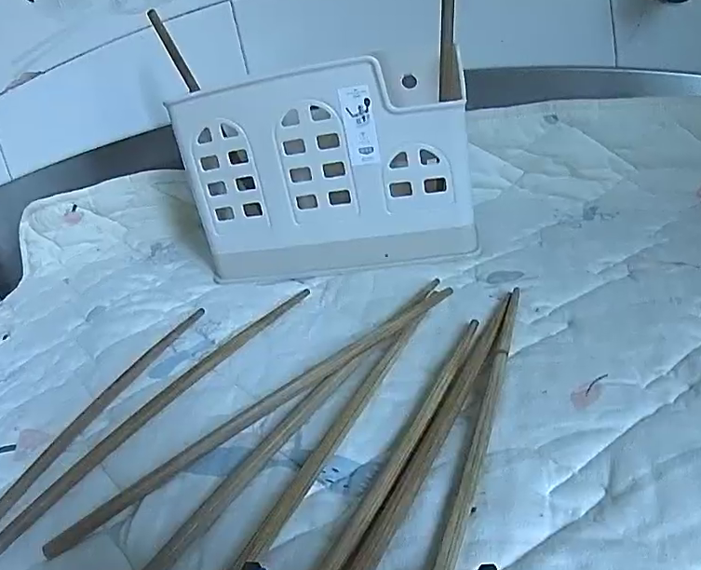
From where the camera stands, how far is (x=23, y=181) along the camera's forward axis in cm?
59.5

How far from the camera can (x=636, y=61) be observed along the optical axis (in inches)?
17.44

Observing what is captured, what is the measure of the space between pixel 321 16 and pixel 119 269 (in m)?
0.294

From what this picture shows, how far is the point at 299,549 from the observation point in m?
0.183

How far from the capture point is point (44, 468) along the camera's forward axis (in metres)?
0.255

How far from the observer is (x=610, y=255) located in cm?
35.2

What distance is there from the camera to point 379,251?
38.5 centimetres

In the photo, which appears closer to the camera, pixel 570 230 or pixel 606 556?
pixel 606 556

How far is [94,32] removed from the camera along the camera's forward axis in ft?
1.695

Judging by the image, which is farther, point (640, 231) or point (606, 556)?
point (640, 231)

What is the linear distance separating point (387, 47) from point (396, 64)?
0.387 feet

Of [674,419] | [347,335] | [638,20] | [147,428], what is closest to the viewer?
[674,419]

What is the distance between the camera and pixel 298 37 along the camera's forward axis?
49.6 cm

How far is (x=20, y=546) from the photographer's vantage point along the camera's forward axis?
207 millimetres

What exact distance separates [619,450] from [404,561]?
0.309 ft

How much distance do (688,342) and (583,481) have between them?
0.115 metres

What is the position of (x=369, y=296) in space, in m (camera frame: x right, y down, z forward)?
(0.011, 0.007, 0.350)

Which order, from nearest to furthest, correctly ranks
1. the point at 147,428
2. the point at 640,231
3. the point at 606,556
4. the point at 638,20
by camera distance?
the point at 606,556, the point at 147,428, the point at 640,231, the point at 638,20

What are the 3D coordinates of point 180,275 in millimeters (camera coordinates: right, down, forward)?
(-138, -12, 456)

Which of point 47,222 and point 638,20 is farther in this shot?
point 47,222

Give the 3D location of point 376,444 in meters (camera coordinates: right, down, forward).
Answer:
(0.011, 0.065, 0.227)

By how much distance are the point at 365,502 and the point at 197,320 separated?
21.3 cm

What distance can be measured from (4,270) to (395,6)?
56.0 cm
